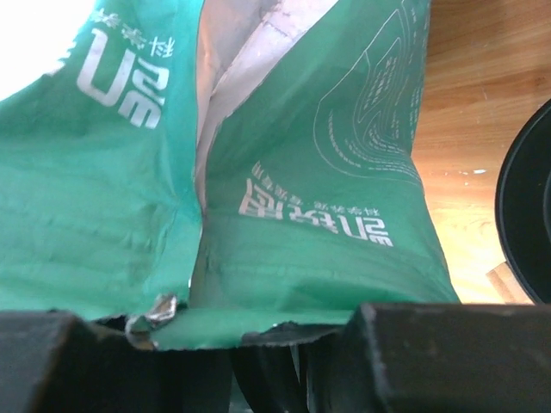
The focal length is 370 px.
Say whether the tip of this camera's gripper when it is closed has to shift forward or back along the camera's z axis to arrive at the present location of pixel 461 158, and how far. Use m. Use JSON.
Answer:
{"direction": "forward", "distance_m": 0.114}

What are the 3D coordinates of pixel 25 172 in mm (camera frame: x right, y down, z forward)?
(-51, -7, 76)

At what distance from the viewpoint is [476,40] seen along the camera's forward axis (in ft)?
0.804

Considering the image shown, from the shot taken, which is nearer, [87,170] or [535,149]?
[87,170]

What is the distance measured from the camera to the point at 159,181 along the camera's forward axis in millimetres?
81

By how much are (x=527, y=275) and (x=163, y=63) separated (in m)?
0.190

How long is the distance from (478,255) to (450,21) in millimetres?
169

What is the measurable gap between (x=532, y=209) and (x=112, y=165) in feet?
0.659

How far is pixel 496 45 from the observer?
23.4 cm

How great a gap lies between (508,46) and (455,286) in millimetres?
169

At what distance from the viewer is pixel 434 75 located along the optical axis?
27.7cm

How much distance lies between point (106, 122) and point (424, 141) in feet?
0.854

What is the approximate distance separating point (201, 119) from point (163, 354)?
0.171ft

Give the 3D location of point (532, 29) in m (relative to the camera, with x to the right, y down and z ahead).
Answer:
(0.153, -0.105, 0.214)

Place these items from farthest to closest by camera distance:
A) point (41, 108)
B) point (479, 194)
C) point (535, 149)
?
point (479, 194) → point (535, 149) → point (41, 108)

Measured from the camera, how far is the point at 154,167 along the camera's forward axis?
83mm

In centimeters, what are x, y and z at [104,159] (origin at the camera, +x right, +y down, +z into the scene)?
(-3.8, -1.0, 8.3)

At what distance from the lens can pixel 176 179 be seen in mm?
81

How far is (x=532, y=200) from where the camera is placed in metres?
0.188

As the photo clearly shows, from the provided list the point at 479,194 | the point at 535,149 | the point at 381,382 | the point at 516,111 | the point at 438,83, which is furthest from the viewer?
the point at 438,83

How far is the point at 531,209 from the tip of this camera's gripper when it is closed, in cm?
14.3

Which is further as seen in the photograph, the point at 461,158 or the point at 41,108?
the point at 461,158

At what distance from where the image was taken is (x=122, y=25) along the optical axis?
0.095m

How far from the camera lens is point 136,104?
3.53 inches

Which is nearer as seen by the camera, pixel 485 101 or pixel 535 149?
pixel 535 149

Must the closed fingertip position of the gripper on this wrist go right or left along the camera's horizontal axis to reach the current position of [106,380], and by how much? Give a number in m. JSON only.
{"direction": "left", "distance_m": 0.017}

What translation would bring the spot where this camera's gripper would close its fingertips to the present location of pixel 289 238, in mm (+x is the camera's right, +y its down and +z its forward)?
(7, -9, -61)
